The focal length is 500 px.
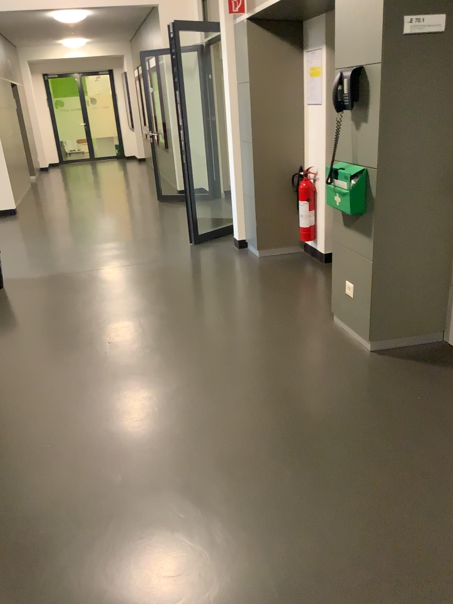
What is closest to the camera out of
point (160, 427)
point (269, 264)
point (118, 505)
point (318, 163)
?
point (118, 505)

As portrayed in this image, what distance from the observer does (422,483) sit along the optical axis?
201 cm

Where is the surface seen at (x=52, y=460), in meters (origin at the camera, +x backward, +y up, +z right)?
(-2.30, -0.76, -0.80)

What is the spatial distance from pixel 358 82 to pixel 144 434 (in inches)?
83.7

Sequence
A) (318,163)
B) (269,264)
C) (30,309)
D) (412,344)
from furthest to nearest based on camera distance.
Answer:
(269,264)
(318,163)
(30,309)
(412,344)

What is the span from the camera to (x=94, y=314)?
3.91 meters

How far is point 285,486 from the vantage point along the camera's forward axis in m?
2.05

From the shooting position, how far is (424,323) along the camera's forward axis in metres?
3.02

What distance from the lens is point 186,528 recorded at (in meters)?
1.88

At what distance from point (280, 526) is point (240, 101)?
381 cm

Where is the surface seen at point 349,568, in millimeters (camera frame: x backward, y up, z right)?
(-1668, -908, 411)

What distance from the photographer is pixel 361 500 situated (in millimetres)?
1944

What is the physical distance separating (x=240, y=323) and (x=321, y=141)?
1875 millimetres

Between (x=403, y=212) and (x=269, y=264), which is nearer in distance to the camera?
(x=403, y=212)

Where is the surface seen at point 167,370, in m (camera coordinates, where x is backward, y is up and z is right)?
(-3.01, -0.45, -0.35)

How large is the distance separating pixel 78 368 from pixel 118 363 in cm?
24

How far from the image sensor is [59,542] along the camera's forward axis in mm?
1858

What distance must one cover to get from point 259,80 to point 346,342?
8.30 feet

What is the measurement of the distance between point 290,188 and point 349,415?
9.41 ft

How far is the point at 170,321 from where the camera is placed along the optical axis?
3678mm

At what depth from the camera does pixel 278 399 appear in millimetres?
2650

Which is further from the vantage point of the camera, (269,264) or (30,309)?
(269,264)

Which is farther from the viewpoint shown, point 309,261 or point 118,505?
point 309,261
